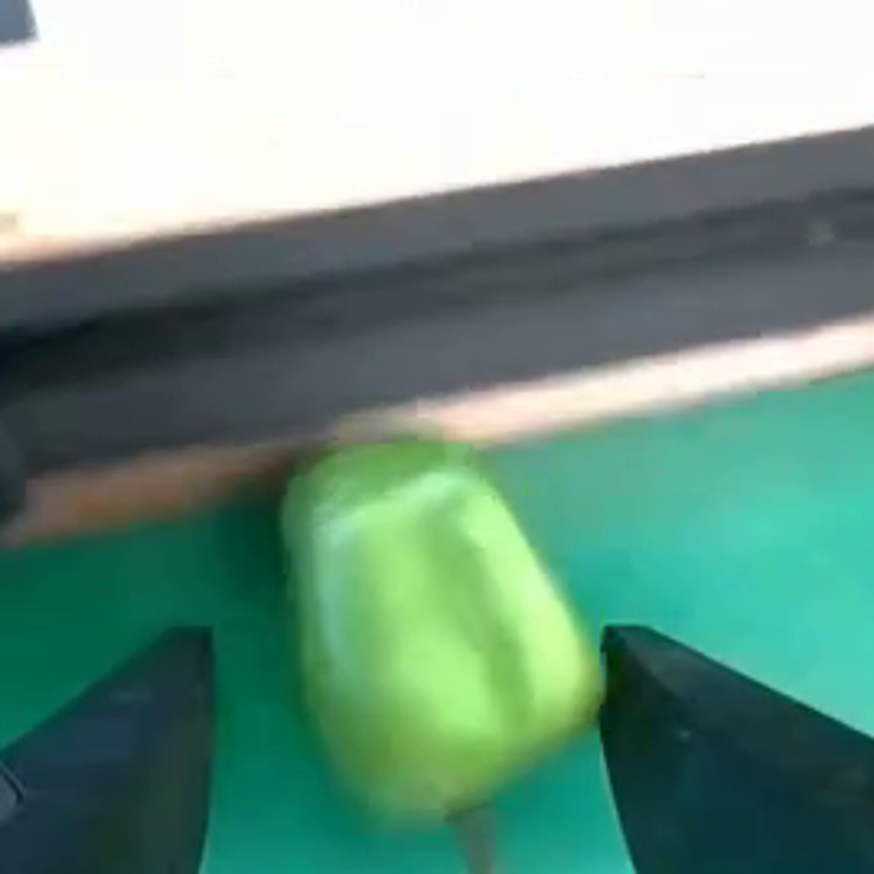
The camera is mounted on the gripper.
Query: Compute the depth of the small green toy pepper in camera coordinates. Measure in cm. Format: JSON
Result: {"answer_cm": 9.8}
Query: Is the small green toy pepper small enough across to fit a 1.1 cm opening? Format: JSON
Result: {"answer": false}
